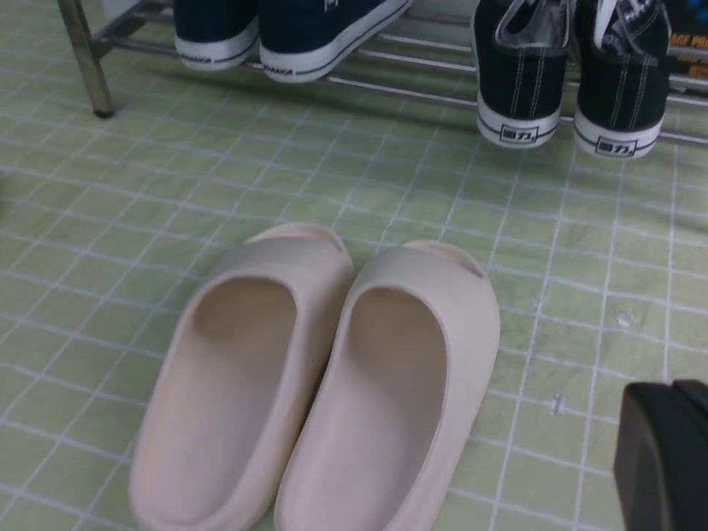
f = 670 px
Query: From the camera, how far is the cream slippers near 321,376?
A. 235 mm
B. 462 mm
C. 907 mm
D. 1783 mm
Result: B
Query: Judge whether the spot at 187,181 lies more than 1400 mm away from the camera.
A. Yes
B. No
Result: B
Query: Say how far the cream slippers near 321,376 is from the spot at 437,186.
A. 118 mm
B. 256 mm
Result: B
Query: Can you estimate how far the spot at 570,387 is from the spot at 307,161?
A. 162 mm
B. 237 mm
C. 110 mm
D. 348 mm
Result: D
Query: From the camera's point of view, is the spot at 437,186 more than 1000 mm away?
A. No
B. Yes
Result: A
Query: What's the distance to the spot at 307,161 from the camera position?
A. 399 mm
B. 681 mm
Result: B
